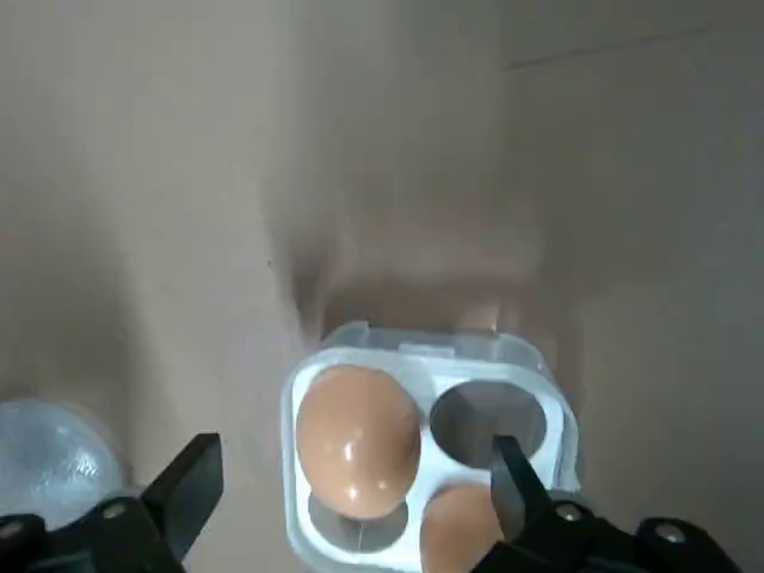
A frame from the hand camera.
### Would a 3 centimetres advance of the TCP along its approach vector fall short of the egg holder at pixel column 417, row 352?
no

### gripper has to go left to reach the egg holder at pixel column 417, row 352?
no

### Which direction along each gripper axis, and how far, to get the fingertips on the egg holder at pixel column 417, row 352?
right: 2.0 centimetres, up: 2.8 centimetres and forward: 1.2 centimetres

